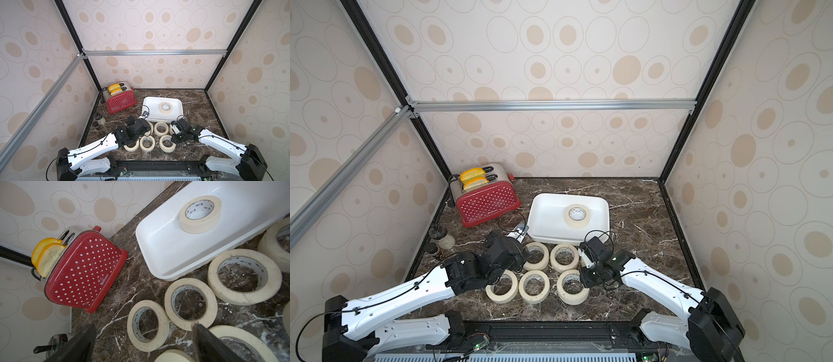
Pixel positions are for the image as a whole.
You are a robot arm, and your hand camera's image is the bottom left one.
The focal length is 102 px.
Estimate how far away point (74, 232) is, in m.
0.32
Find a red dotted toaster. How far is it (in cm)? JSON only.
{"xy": [84, 275], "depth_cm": 32.6}
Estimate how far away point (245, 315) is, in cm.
21.7
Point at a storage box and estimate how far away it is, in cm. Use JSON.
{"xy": [165, 243], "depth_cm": 37.8}
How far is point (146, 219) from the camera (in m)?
0.38
